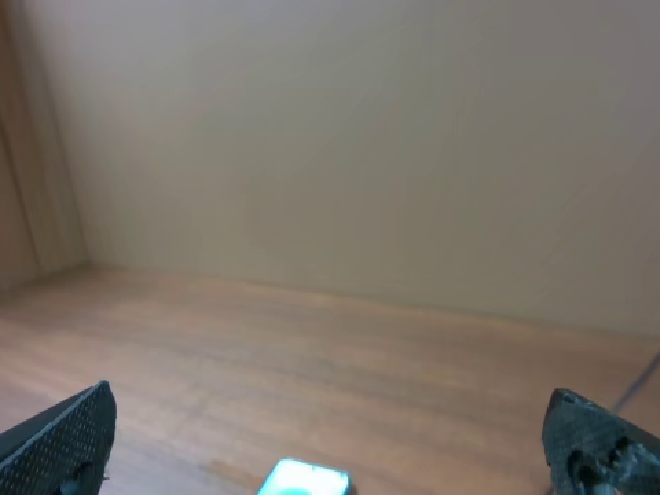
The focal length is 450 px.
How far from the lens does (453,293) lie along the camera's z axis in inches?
25.44

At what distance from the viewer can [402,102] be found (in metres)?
0.599

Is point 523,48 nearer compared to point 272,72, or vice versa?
point 523,48

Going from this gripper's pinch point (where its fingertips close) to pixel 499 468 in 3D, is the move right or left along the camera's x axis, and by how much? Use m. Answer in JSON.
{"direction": "right", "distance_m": 0.143}

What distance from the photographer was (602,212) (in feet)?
1.729

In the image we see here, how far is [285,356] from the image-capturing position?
22.44 inches

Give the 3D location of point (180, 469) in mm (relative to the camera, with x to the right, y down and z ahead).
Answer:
(-134, 200, 399)

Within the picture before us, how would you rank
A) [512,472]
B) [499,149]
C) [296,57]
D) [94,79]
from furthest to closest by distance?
[94,79] > [296,57] > [499,149] > [512,472]

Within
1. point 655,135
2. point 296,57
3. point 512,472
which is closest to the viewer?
point 512,472

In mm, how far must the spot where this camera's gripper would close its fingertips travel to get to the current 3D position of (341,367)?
455

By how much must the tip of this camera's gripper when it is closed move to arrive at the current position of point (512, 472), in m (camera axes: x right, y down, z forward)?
(0.152, 0.153, 0.274)

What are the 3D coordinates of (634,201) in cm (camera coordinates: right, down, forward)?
(35.1, -5.3, 50.9)

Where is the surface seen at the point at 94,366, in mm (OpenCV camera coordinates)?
(-310, 156, 583)

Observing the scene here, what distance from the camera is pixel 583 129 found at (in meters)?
0.511

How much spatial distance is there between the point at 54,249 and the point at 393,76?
0.837m

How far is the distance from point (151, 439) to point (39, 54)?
2.844 feet

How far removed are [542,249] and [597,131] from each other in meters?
0.154

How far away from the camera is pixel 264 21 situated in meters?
0.656

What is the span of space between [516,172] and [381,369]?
0.296 metres

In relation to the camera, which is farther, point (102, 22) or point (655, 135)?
point (102, 22)

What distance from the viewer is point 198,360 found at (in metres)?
0.578

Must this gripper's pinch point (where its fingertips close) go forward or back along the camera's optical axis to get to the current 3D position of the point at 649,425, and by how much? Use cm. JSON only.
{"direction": "forward", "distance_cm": 31.1}

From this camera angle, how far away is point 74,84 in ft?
2.914

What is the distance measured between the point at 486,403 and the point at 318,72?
486 millimetres

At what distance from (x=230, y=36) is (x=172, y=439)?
1.891 feet

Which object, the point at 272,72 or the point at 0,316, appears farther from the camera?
the point at 0,316

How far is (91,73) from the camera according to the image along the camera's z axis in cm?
85.6
